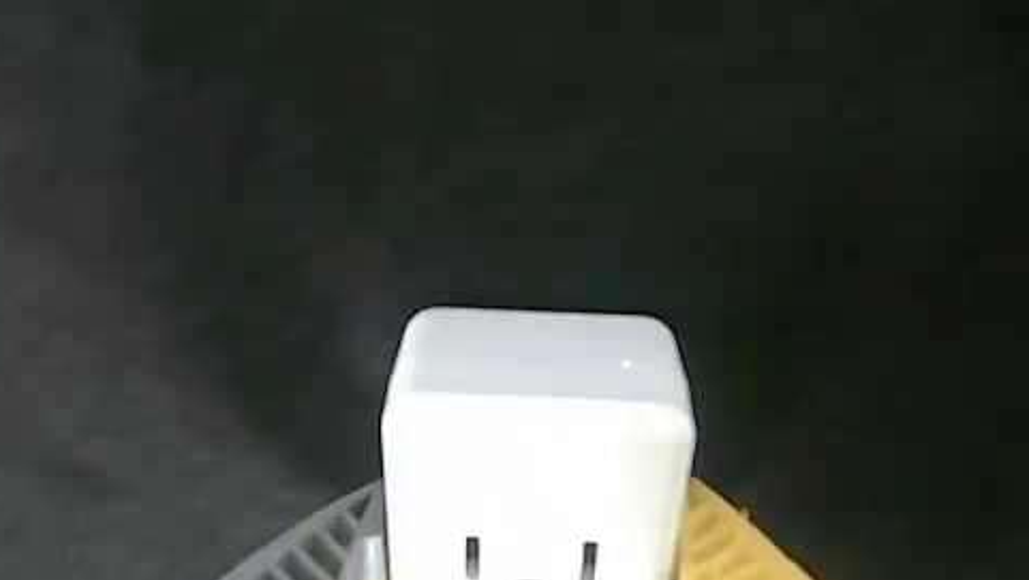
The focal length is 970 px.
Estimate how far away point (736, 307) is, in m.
0.11
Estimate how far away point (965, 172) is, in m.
0.10
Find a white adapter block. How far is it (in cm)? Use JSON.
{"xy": [538, 429], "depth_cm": 9.4}
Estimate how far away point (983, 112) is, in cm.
10.0
